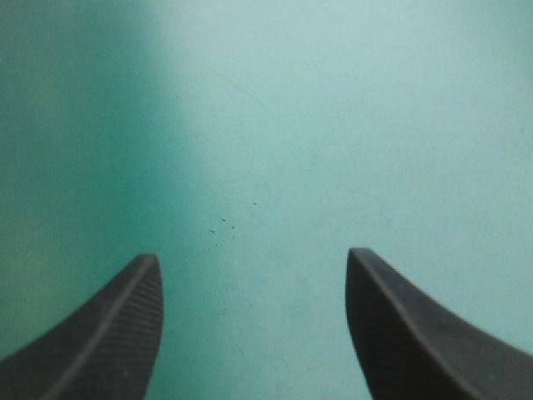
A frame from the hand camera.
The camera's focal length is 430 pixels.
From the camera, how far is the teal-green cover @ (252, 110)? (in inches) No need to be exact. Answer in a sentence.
I'd estimate 17 in.
